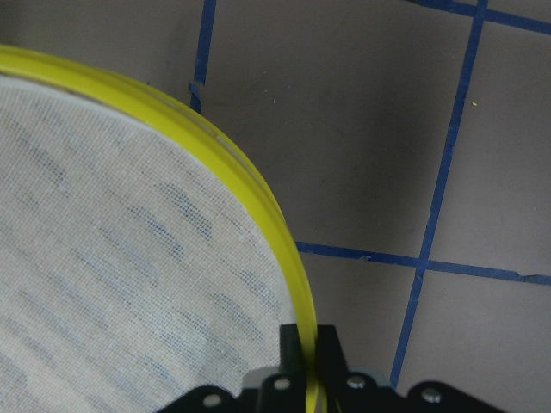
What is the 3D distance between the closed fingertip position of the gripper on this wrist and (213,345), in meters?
0.04

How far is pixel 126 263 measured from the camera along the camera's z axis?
157mm

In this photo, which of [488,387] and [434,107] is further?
[488,387]

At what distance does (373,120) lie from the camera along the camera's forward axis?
1.188ft

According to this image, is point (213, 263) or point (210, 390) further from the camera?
point (213, 263)

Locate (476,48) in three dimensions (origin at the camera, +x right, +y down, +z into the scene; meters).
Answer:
(0.179, -0.142, 0.358)

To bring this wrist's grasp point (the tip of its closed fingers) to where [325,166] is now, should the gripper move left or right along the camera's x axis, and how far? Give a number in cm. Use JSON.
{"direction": "right", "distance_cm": 3.2}

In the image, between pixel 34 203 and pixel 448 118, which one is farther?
pixel 448 118

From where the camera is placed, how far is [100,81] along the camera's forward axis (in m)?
0.11

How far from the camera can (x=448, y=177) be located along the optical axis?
0.38 m

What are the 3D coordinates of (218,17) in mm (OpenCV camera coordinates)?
(-49, -158, 335)

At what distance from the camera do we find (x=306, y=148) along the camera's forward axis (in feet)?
1.19

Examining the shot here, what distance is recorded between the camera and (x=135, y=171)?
0.14 meters

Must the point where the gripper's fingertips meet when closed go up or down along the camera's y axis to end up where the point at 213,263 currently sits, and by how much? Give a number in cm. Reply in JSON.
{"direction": "up", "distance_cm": 3.5}

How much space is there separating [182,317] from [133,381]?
36 mm

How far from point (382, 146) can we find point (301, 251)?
12.3 cm

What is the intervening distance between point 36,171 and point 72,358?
8.0 cm

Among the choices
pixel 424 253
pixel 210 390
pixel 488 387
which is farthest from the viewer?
pixel 488 387

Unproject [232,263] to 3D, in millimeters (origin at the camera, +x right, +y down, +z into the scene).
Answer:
(-17, 22, 156)

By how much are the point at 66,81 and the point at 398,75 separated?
1.006 feet

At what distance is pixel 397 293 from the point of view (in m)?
0.40

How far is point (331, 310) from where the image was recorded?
1.295 ft

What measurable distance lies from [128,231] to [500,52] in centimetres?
36.4

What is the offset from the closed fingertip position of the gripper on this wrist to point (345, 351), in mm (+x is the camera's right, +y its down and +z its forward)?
(57, 89, 244)

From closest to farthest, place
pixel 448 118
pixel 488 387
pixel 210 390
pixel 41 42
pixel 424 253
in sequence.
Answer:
pixel 210 390 → pixel 41 42 → pixel 448 118 → pixel 424 253 → pixel 488 387

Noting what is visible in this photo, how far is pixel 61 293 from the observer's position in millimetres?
160

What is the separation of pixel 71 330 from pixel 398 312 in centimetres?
31.9
